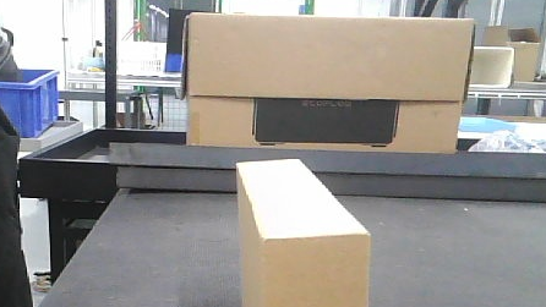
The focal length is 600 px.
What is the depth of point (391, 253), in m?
0.76
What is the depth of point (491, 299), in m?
0.62
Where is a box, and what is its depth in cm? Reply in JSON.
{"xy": [290, 82], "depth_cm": 101.4}
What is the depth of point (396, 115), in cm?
103.7
